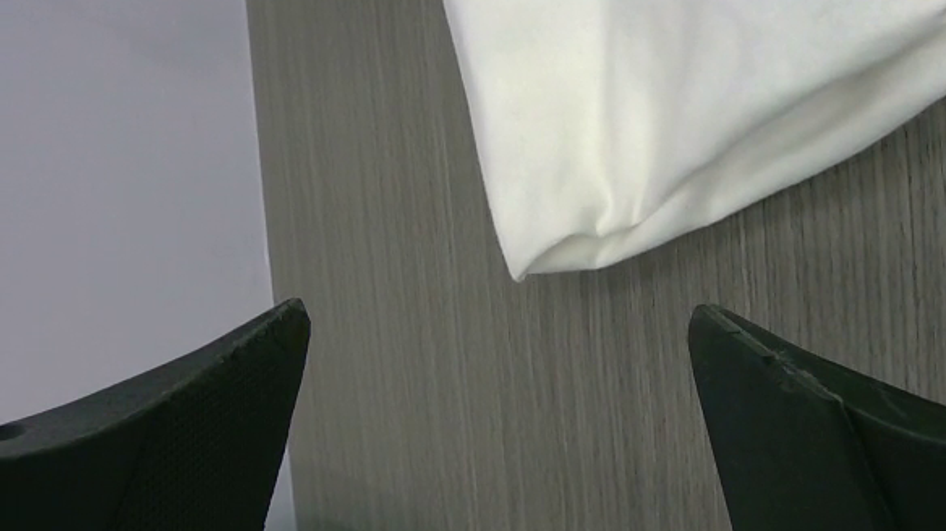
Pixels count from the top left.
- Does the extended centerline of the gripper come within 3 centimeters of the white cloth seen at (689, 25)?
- no
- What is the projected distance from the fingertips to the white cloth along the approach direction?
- 8.7 centimeters from the fingertips.
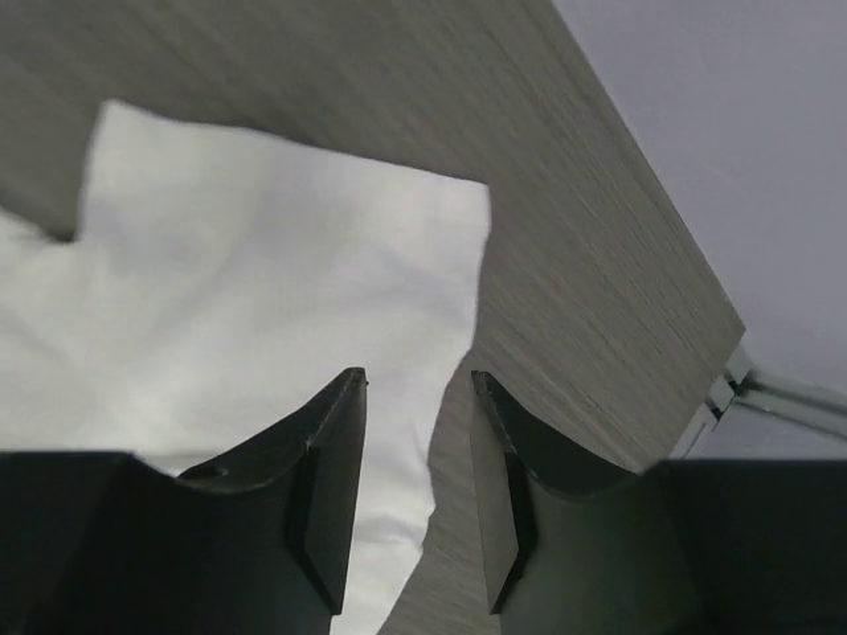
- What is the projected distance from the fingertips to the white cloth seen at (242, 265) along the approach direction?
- 6.6 centimeters from the fingertips.
